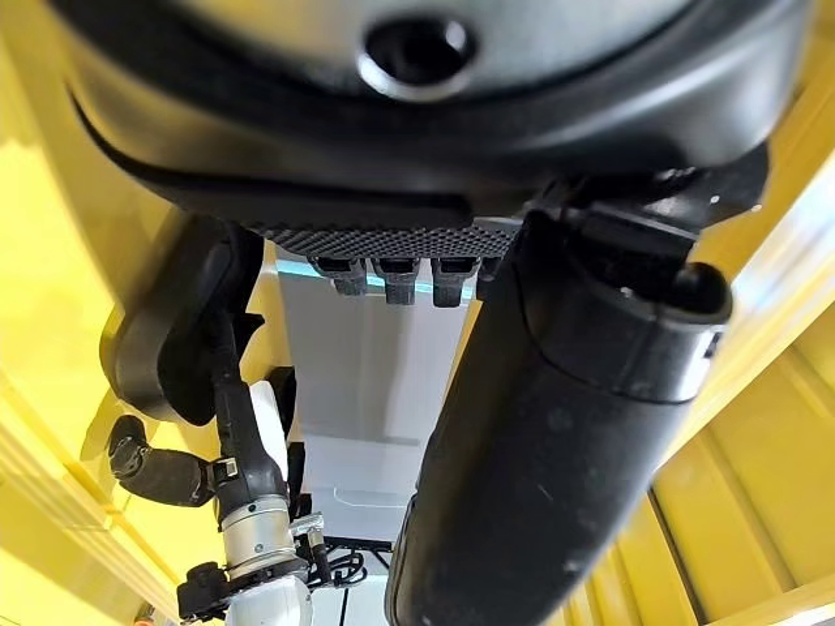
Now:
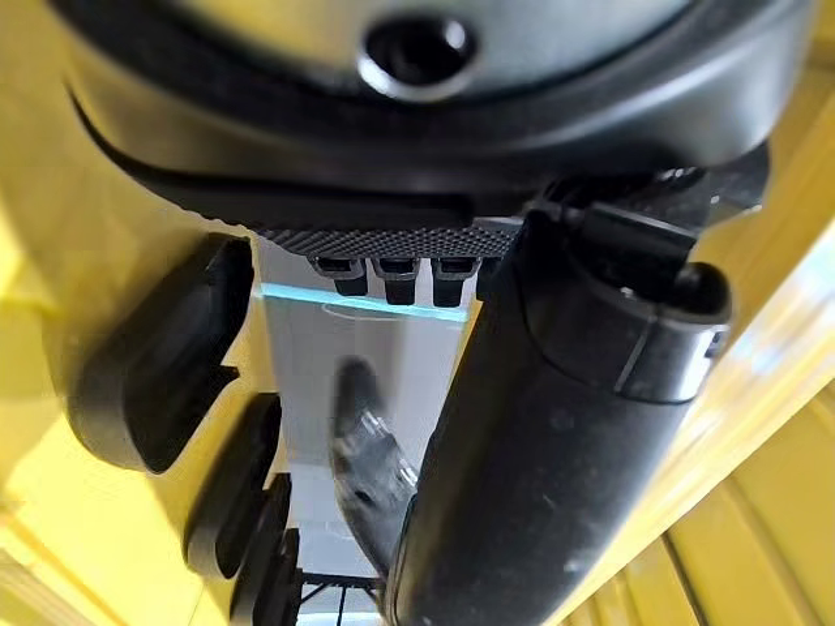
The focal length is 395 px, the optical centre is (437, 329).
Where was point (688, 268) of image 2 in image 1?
on the gripper
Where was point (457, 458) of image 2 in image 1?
on the gripper
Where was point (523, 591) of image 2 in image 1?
on the gripper
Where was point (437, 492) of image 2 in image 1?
on the gripper
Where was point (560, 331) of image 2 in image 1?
on the gripper
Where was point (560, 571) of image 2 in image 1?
on the gripper
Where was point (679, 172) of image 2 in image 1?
on the gripper
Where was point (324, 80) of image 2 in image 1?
on the gripper
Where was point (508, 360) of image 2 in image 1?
on the gripper
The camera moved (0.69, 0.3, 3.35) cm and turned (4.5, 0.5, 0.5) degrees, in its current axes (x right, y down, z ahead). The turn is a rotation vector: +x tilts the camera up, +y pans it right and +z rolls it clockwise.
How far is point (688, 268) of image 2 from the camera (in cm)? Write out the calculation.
Same point in image 1: it moves with the camera, so can't triangulate
Depth by eye ≈ 6.2 cm
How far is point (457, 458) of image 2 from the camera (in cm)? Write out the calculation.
Same point in image 1: it moves with the camera, so can't triangulate
Depth by eye ≈ 8.8 cm
